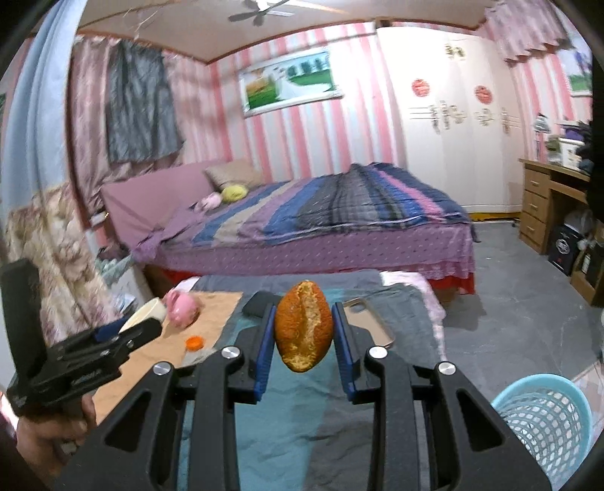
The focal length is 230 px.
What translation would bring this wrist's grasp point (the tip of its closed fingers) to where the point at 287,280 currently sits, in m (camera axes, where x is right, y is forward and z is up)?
(-0.040, 0.466, -0.047)

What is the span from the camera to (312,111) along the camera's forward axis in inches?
98.75

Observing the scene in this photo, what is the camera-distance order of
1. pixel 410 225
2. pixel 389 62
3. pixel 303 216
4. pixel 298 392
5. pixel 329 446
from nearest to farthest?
pixel 329 446 → pixel 298 392 → pixel 410 225 → pixel 303 216 → pixel 389 62

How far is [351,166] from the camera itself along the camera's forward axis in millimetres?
2654

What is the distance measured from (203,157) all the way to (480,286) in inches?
122.62

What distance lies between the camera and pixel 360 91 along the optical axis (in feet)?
7.456

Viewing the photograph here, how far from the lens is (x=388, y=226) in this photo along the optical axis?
3.044 ft

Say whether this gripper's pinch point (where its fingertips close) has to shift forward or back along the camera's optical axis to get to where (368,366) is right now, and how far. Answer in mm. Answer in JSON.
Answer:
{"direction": "back", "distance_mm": 58}

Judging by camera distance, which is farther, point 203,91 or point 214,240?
point 203,91

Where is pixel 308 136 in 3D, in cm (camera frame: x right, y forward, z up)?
(7.1, 266.3, 138.3)

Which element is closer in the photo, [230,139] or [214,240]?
[214,240]

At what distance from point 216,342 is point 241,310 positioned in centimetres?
10.2

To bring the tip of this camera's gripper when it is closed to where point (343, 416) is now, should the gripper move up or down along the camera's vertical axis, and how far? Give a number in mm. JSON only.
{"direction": "down", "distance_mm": 189}

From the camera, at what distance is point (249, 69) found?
238.7 cm

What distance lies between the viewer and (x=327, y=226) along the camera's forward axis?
1.012 metres

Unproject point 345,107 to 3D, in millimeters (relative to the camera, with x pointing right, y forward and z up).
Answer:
(519, 2403, 1695)

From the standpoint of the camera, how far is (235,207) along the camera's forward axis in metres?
1.732

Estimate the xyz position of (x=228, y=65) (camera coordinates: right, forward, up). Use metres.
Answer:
(-1.030, 2.395, 2.553)

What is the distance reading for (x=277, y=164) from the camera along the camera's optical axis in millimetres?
2894

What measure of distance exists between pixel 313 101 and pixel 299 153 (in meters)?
0.698

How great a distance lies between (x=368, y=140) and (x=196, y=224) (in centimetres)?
217.8

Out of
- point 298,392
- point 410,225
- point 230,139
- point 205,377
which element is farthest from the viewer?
point 230,139

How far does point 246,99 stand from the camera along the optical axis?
8.492 feet

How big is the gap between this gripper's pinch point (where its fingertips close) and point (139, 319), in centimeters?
18.7

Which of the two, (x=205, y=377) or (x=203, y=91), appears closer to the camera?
(x=205, y=377)

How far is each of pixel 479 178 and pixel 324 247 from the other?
6.675ft

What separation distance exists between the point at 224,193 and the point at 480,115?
2.739 m
